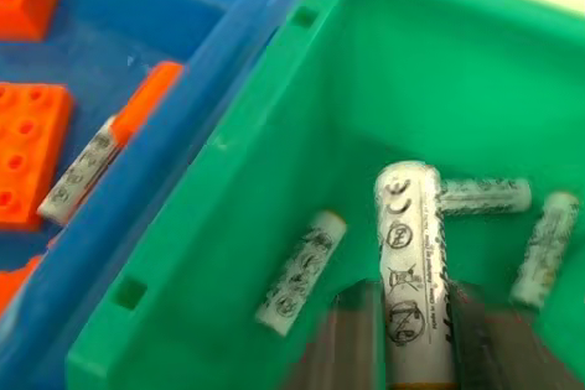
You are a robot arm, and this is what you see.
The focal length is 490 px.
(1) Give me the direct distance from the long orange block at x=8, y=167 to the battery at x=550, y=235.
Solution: 21 cm.
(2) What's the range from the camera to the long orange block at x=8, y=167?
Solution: 19 cm.
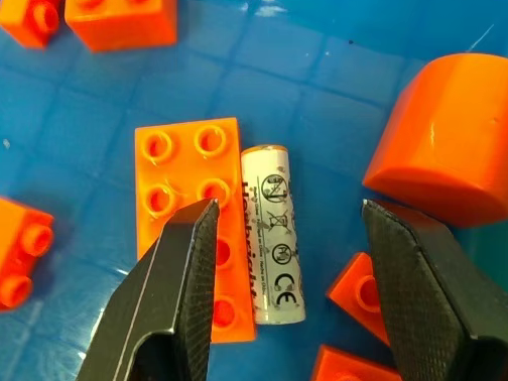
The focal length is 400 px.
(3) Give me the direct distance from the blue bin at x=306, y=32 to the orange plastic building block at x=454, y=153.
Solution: 7 cm.
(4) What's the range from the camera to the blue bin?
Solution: 14 cm.
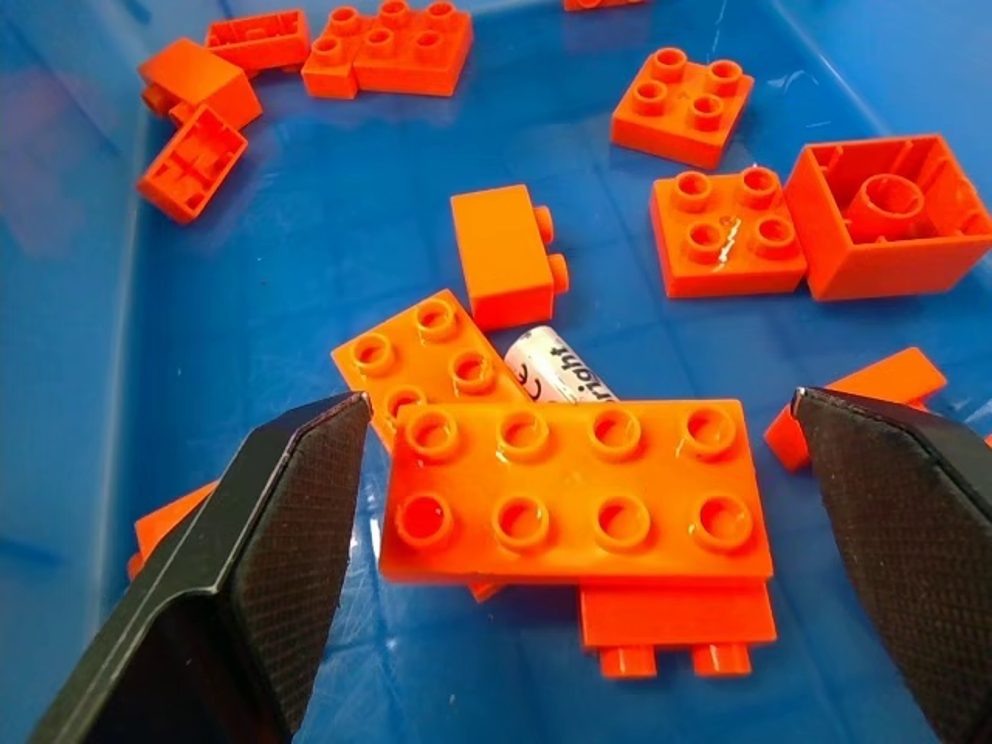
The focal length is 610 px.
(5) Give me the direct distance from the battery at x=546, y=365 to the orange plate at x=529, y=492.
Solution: 4 cm.
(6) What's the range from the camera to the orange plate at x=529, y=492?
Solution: 10 cm.
